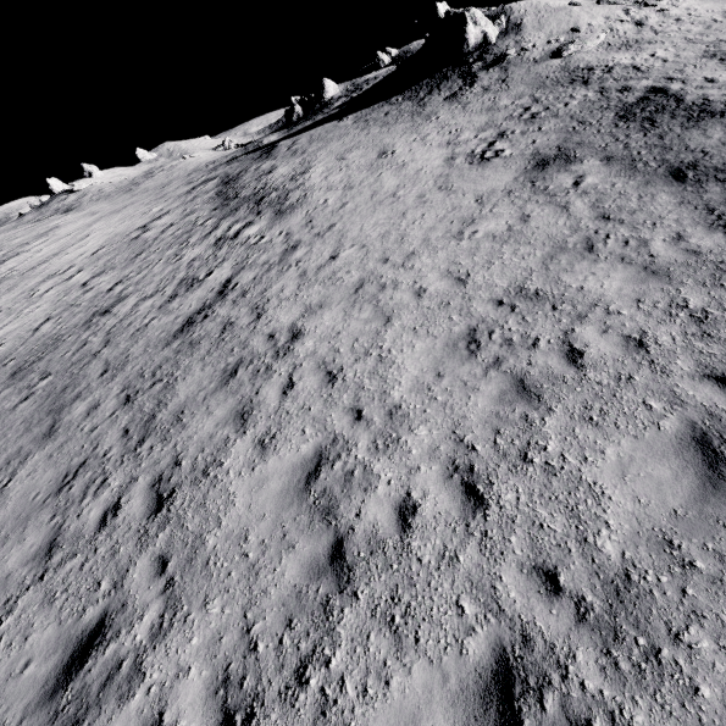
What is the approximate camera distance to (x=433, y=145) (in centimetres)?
1832

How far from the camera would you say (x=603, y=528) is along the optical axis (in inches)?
190

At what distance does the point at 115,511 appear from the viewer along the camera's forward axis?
7.51m

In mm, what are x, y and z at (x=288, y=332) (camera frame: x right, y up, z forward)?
(-1978, 795, 10455)

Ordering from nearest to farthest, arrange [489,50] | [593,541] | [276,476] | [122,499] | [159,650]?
1. [593,541]
2. [159,650]
3. [276,476]
4. [122,499]
5. [489,50]

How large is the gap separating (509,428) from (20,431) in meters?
12.6

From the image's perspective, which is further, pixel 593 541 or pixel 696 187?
pixel 696 187

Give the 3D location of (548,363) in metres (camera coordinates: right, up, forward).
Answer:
(3.40, -0.01, 7.10)

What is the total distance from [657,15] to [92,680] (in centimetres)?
3567

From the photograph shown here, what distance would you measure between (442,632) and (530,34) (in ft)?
109

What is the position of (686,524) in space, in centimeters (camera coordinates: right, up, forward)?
(389, -194, 459)

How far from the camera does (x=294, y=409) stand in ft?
26.9

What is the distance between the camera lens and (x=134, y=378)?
11014 millimetres

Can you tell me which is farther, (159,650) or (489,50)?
(489,50)

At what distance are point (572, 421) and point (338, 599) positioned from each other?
436 centimetres

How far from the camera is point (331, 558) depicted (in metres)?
5.58

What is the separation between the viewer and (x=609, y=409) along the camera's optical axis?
6.03 metres

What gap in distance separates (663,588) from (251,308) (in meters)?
11.1

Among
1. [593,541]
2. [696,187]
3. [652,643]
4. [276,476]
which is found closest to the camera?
[652,643]

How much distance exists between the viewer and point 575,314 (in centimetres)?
783

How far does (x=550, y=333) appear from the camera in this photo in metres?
7.63

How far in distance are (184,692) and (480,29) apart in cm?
3549

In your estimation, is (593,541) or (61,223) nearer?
(593,541)
